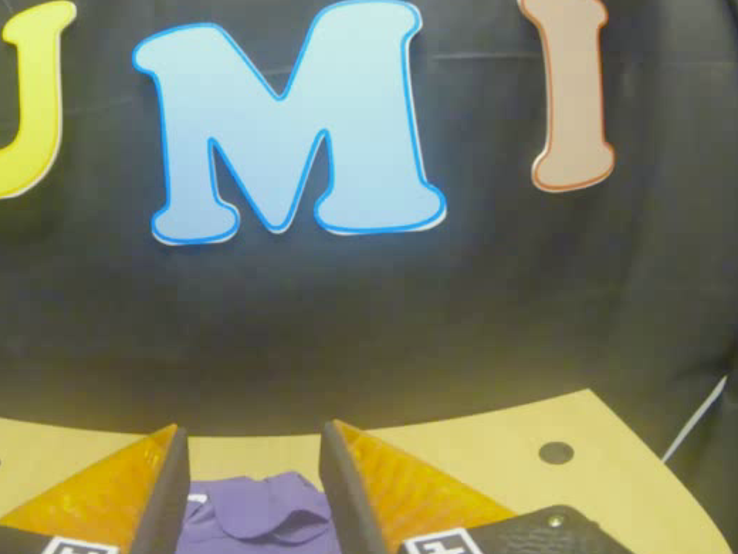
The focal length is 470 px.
Camera-to-point 426,73 range (millimetres)? Write numbers in words.
five hundred seven millimetres
Measure point 2,304 to point 372,129, straight line. Use millimetres. Write numbers in words.
six hundred thirteen millimetres
Which one is deeper in the image, point 176,277 or point 314,9?
point 176,277
Is point 2,304 less than 300 millimetres away from where the picture was taken? Answer yes or no.
no
depth from camera for point 372,129
Use millimetres. Write numbers in words.
five hundred six millimetres
